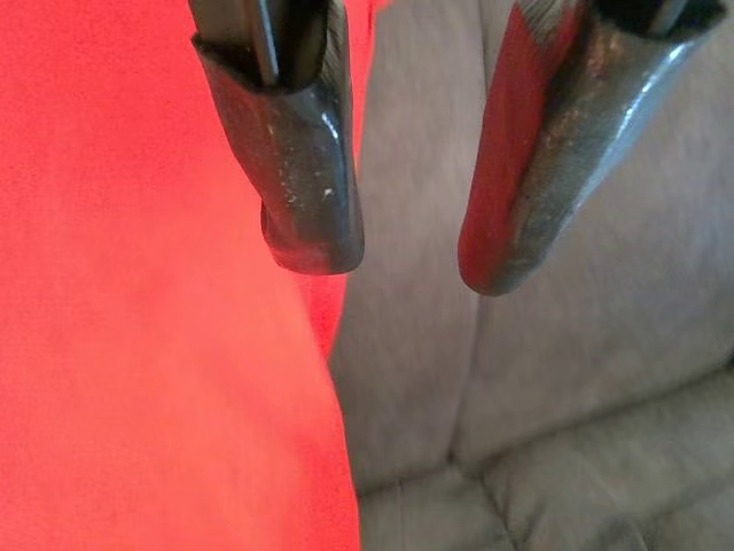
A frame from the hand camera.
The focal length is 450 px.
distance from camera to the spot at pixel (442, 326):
16.7 inches
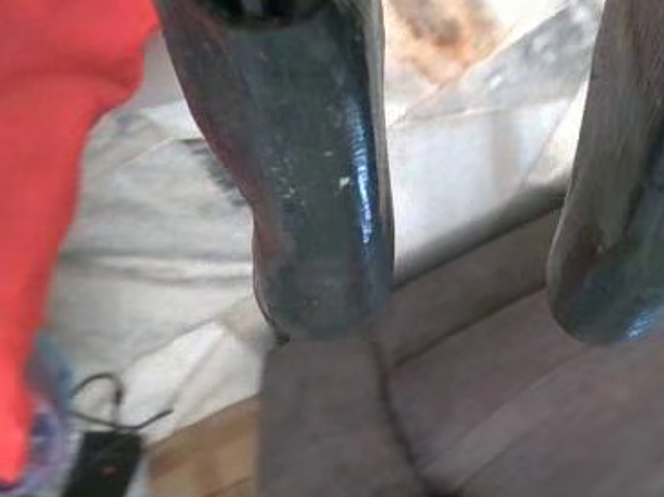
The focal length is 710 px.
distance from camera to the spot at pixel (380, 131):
2.6 inches
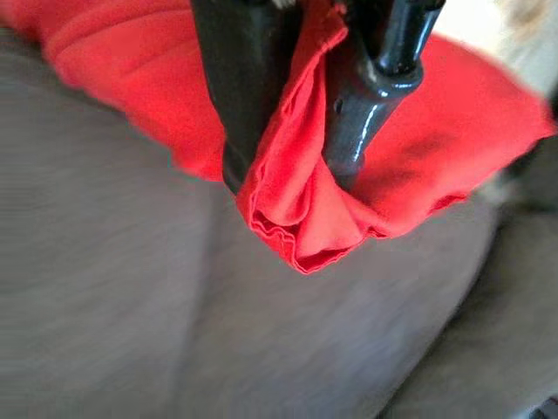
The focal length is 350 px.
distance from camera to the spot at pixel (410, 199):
3.9 inches
